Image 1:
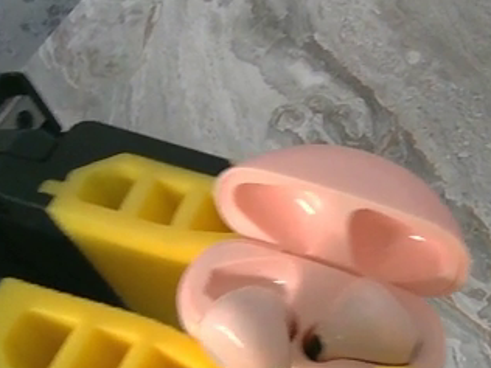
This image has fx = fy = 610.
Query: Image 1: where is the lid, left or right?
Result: right
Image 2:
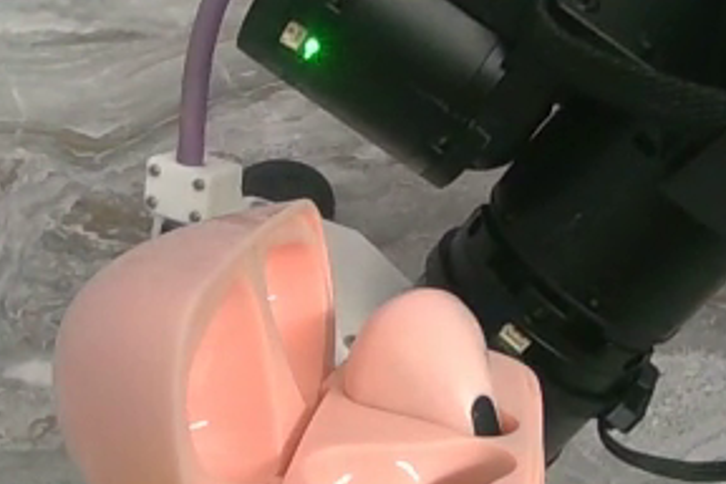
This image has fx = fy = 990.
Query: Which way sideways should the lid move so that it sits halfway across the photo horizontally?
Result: right
